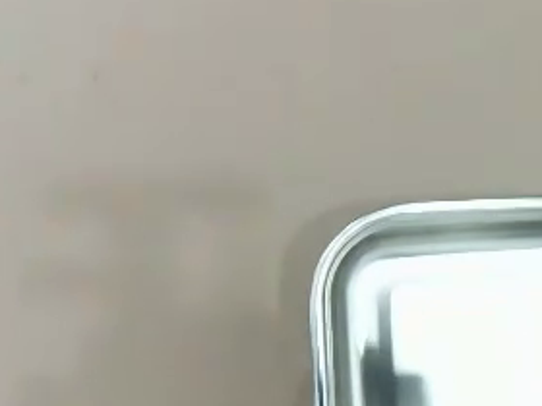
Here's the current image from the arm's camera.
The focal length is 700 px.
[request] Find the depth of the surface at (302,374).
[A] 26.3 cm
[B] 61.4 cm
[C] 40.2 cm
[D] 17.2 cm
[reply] A
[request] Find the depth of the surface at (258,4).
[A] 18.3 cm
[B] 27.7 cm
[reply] B
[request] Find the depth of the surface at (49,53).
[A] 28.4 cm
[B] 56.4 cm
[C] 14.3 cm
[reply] A
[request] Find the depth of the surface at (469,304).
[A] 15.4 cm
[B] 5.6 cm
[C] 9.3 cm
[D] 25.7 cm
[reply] D
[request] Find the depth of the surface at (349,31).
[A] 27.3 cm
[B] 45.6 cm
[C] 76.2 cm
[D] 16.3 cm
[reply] A
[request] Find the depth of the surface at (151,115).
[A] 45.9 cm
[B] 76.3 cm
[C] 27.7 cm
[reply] C
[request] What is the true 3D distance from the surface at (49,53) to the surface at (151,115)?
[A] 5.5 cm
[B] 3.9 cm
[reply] A
